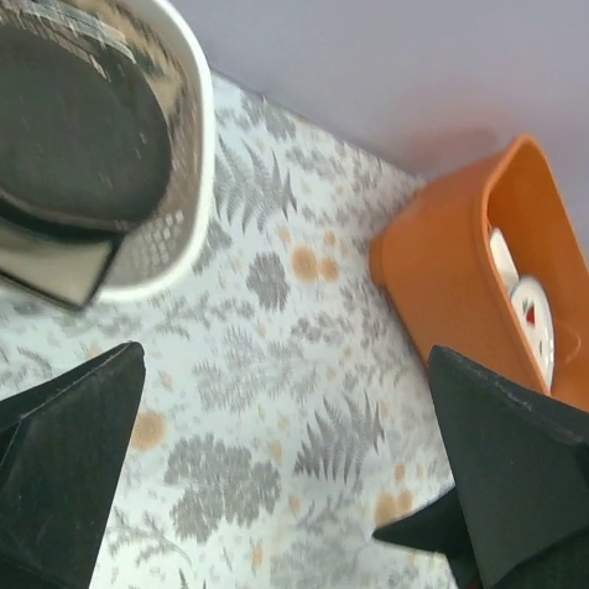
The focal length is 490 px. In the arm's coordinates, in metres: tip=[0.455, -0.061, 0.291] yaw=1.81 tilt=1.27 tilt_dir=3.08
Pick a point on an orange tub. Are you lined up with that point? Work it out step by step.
Orange tub: at (432, 261)
Where the gripper would land if lowered straight down: (22, 395)
Error right in the picture: about 0.374 m
Error up in the picture: about 0.165 m
Picture right, in the arm's axes = (cos(yaw), sin(yaw)) = (cos(1.81), sin(1.81)) = (-0.237, 0.972)
Picture up, in the arm's axes = (-sin(yaw), cos(yaw)) = (-0.972, -0.237)
Move = error right * picture right + error up * picture up = 0.374 * (-0.237, 0.972) + 0.165 * (-0.972, -0.237) = (-0.249, 0.324) m
New position = tip + move = (0.455, -0.061) + (-0.249, 0.324) = (0.206, 0.263) m
Distance to move = sqrt((-0.249)^2 + 0.324^2) = 0.409 m
Lined up (within 0.02 m)? 0.409 >= 0.02, so no
